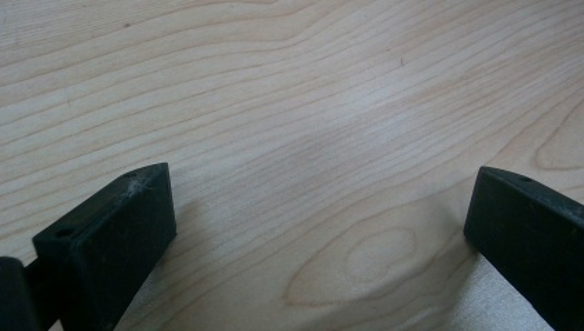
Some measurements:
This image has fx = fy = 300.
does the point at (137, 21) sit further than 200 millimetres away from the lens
No
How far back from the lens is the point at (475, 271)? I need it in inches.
3.6
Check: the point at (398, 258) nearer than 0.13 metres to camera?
Yes
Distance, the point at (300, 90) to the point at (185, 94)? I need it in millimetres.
46
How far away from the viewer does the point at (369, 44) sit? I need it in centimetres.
13.0
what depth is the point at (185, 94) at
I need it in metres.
0.118
